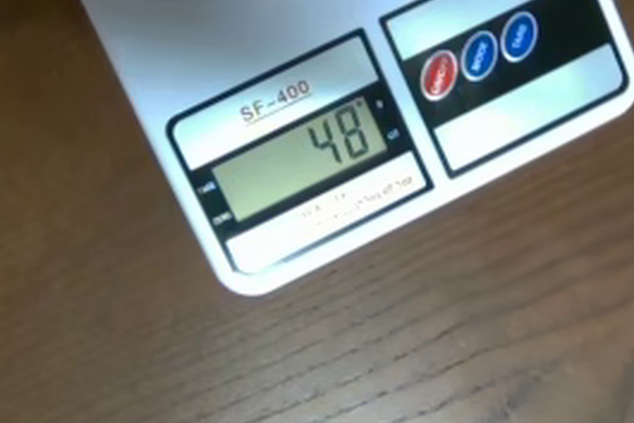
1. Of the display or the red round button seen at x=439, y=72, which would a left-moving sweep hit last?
The display.
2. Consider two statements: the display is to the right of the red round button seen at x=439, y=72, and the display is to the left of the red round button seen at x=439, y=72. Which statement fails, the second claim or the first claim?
The first claim.
